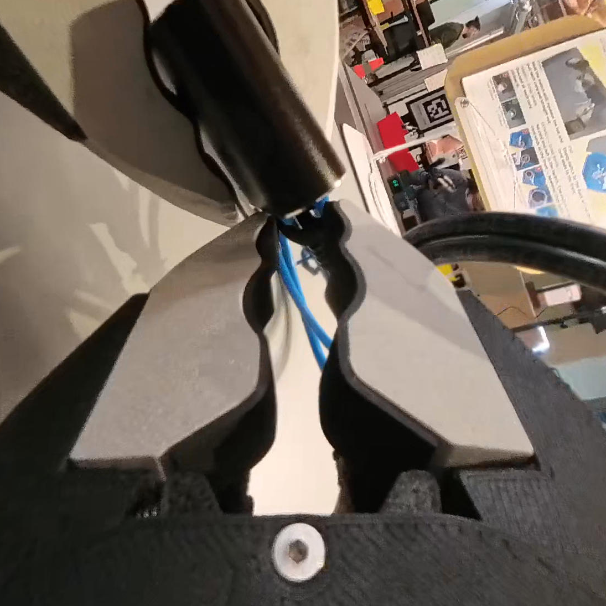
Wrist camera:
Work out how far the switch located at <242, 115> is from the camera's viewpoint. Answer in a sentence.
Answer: Looking through the camera, the switch located at <242, 115> is about 93 mm away.
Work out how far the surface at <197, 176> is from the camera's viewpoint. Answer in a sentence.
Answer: Looking through the camera, the surface at <197, 176> is about 120 mm away.
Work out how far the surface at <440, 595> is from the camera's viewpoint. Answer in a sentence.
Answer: Looking through the camera, the surface at <440, 595> is about 51 mm away.
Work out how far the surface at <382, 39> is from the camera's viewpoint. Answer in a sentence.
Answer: Looking through the camera, the surface at <382, 39> is about 4052 mm away.
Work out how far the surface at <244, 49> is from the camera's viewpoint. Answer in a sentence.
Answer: Looking through the camera, the surface at <244, 49> is about 88 mm away.
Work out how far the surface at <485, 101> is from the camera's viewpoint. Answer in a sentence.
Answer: Looking through the camera, the surface at <485, 101> is about 609 mm away.
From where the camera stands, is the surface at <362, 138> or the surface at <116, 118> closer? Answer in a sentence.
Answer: The nearer to the camera, of the surface at <362, 138> and the surface at <116, 118>, is the surface at <116, 118>.
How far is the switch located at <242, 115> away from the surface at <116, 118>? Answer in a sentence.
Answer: The switch located at <242, 115> and the surface at <116, 118> are 33 mm apart.
